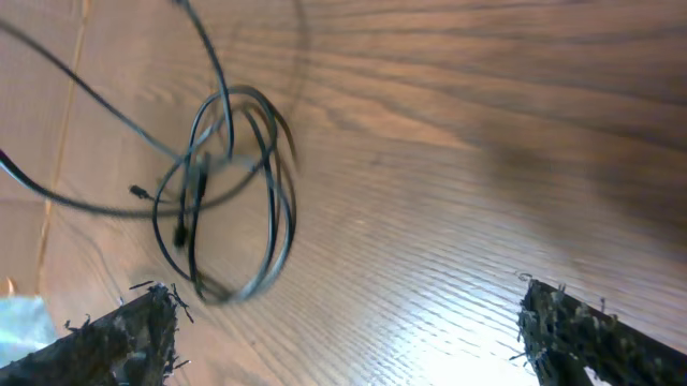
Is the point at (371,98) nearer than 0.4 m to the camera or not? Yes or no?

Yes.

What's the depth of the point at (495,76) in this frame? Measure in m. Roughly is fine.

0.16 m.

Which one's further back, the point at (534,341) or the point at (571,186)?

The point at (571,186).

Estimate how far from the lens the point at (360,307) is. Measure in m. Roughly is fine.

0.20 m.

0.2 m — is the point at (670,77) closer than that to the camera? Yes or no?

Yes.

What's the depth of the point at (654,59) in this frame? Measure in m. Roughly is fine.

0.13 m.

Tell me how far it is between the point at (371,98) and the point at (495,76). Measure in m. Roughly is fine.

0.07 m.

